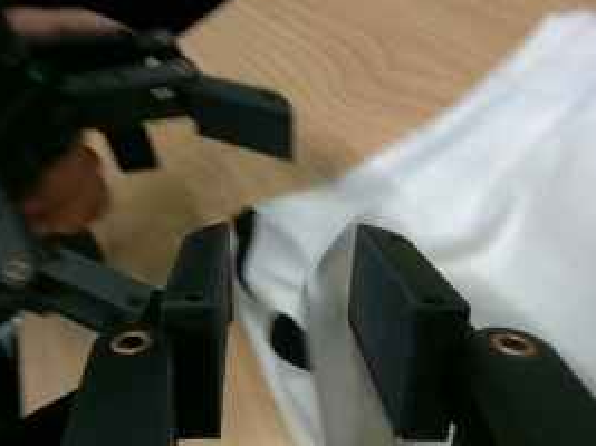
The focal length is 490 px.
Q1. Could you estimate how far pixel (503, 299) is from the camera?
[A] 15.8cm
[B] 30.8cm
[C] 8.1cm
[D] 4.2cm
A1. A

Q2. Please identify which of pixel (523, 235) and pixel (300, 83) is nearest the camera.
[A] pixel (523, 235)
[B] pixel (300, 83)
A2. A

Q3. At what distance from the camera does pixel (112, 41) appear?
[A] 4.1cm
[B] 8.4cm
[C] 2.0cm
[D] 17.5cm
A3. D

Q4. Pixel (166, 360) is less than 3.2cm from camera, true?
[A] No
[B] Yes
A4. A

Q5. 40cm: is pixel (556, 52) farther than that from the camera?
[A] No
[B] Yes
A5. A

